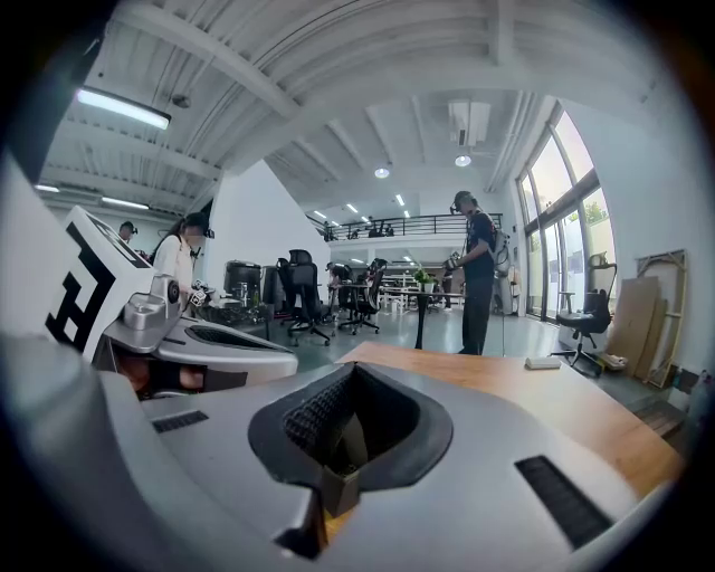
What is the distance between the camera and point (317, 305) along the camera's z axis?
189.7 cm

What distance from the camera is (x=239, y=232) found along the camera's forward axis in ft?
8.38

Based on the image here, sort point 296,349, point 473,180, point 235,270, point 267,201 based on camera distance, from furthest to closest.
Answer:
point 473,180 > point 267,201 > point 235,270 > point 296,349

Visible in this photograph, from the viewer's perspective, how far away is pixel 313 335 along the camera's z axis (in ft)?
7.48

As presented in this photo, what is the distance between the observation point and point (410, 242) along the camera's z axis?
6127 mm

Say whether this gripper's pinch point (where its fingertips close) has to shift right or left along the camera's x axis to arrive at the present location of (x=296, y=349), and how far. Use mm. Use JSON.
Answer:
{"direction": "left", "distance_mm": 700}

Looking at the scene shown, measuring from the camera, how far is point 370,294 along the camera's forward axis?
257.4 centimetres

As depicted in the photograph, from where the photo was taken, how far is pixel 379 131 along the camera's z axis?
416.8cm

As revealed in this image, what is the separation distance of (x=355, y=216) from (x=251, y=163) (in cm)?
606.2

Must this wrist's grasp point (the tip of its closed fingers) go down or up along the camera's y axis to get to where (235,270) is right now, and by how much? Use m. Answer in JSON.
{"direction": "up", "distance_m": 0.242}

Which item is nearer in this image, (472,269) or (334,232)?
(472,269)

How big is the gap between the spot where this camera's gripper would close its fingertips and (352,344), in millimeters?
2069

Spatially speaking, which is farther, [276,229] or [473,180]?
[473,180]

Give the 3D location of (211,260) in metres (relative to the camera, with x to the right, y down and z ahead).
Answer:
(-2.238, -0.330, 2.077)

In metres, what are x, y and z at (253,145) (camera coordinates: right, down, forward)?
(-1.327, -1.716, 1.558)

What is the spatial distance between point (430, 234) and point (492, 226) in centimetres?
509.4

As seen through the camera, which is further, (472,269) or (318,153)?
(318,153)

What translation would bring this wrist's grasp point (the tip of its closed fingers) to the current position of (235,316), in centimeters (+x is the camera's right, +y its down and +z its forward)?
(-90.2, 19.9, 95.9)

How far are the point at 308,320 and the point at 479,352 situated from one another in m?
1.82

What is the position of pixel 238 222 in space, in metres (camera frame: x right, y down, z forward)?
(-2.096, -1.040, 2.485)

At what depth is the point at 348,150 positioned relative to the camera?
200.30 inches

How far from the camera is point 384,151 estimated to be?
516.7 centimetres

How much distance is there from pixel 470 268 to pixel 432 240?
4.84m

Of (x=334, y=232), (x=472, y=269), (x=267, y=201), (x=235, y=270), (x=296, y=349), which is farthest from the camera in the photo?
(x=334, y=232)

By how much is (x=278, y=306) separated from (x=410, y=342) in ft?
8.44

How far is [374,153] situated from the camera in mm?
5346

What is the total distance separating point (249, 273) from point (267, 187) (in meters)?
1.98
